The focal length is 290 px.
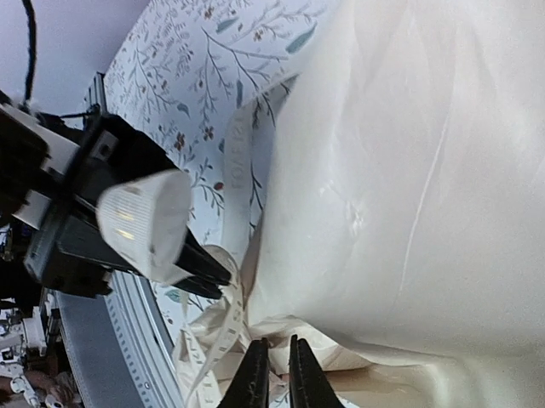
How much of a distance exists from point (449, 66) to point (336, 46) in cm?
8.0

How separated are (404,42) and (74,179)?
21.0 centimetres

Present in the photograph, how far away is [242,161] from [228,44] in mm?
131

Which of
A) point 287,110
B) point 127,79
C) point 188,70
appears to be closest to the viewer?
point 287,110

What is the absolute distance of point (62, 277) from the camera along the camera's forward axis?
11.7 centimetres

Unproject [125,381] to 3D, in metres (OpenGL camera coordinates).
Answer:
(-0.225, -0.272, -0.344)

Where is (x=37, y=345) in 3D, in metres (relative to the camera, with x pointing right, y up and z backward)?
(-0.813, -0.493, -0.684)

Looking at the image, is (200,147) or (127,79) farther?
(127,79)

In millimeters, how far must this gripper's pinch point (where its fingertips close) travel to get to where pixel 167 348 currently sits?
247

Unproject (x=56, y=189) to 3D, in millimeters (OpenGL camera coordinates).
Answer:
(-113, 7, -122)

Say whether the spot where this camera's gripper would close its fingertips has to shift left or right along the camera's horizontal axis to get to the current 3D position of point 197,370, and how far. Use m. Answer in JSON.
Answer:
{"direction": "left", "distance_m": 0.046}

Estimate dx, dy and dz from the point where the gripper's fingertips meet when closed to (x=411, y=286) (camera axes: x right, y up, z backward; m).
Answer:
(0.063, 0.014, -0.028)

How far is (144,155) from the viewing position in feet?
0.512

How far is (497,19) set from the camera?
118 mm

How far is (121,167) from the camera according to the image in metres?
0.146

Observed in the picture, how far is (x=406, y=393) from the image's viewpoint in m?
0.110

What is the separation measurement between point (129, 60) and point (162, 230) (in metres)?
0.459

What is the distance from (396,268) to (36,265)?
0.582ft

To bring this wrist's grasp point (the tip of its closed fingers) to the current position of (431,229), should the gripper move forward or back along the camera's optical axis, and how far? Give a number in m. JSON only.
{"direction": "forward", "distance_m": 0.029}

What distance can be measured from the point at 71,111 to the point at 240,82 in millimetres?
582

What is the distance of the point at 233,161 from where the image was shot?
23.8cm

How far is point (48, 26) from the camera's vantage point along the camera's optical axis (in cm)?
37.9

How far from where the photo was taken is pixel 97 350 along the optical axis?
1.356 ft

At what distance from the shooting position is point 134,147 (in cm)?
14.9

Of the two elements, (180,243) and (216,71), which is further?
(216,71)

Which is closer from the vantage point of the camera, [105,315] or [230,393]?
[230,393]

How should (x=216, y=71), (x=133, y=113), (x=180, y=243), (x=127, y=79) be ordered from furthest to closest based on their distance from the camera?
1. (x=127, y=79)
2. (x=133, y=113)
3. (x=216, y=71)
4. (x=180, y=243)
